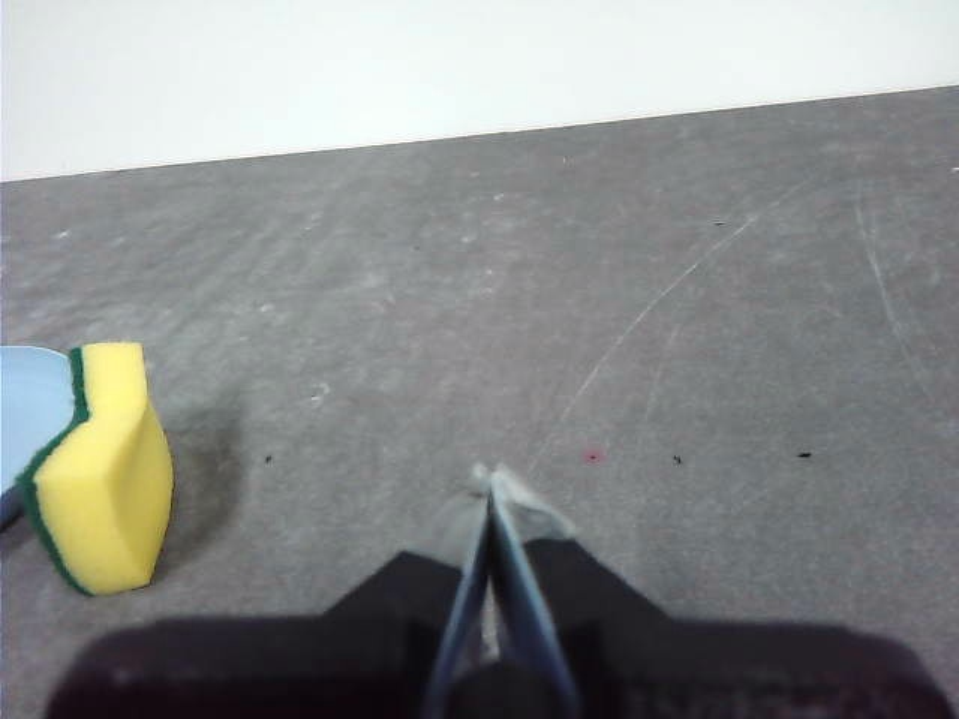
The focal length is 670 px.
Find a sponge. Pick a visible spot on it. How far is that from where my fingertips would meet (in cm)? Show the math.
Where the fingertips would meet: at (490, 488), depth: about 13.4 cm
Sponge: at (98, 487), depth: about 24.5 cm
Forward = object depth - fingertip depth = 24.5 - 13.4 = 11.1 cm
Right of the fingertips: about -14.2 cm
Down from the fingertips: about 2.1 cm
Total distance = sqrt(forward^2 + right^2 + down^2) = sqrt(11.1^2 + (-14.2)^2 + 2.1^2) = 18.1 cm
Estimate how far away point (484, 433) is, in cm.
32.8
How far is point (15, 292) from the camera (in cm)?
54.7
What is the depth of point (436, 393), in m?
0.36
